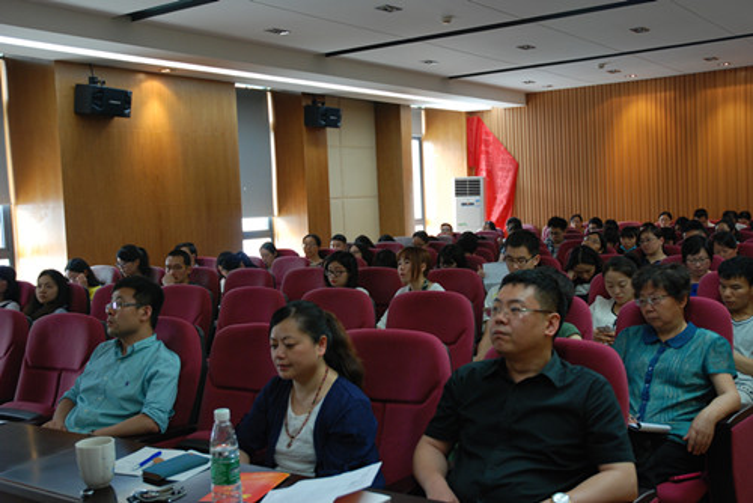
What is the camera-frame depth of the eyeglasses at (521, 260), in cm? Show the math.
Opposite edges: (504, 258), (534, 260)
Physical span across the view ≈ 16.3 cm
Apparent span = sqrt((534 - 504)^2 + (260 - 258)^2) = 30 px
Focal length ≈ 900 px
Depth = focal length * physical span / apparent span = 900 * 16.3 / 30 = 489.0 cm
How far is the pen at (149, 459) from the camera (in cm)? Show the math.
Opposite edges: (137, 467), (162, 452)
Physical span across the view ≈ 7.2 cm
Apparent span = sqrt((162 - 137)^2 + (467 - 452)^2) = 29 px
Depth = focal length * physical span / apparent span = 900 * 7.2 / 29 = 223.4 cm
